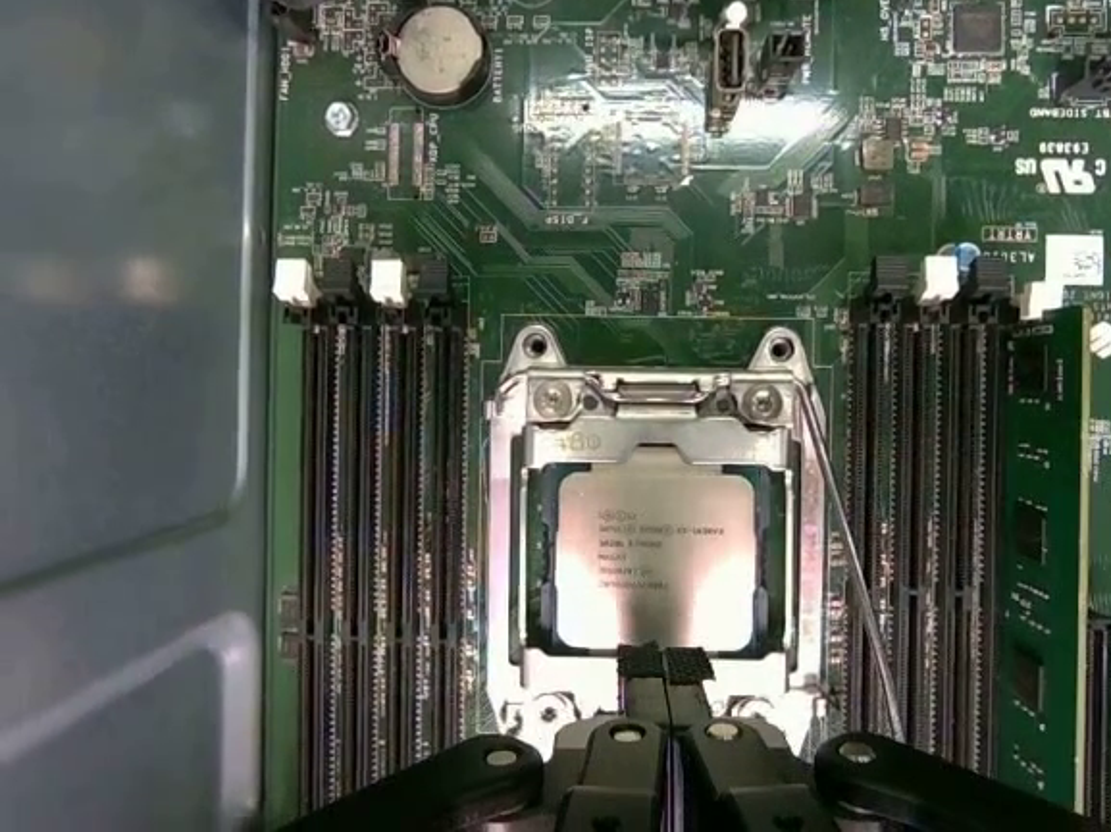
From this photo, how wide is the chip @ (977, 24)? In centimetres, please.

roughly 1.2 centimetres

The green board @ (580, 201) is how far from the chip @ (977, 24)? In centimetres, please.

roughly 9.9 centimetres

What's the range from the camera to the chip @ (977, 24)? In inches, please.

roughly 6.8 inches

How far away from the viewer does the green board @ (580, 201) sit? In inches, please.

roughly 6.9 inches

